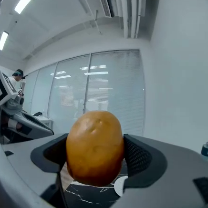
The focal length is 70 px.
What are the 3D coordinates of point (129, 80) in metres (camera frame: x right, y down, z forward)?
(0.474, -0.420, 1.257)

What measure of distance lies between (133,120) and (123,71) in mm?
932

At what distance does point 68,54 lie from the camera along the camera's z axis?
5.485ft

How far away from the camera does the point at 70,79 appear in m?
1.564

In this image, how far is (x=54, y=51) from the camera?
1870 mm

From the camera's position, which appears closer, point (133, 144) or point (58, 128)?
point (133, 144)

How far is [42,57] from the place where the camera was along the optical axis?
2.054 m

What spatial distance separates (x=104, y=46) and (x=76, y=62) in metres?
0.808

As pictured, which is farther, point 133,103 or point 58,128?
point 58,128

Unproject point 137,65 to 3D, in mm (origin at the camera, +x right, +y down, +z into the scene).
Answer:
(667, -753, 1251)

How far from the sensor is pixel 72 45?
66.46 inches

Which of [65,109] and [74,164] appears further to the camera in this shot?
[65,109]

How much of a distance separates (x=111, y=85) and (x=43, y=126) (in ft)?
4.212

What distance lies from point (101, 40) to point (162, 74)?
164.1 cm

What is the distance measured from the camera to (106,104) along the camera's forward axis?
1.301 m

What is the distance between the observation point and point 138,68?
1.241m

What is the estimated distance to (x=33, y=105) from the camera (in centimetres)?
185.1
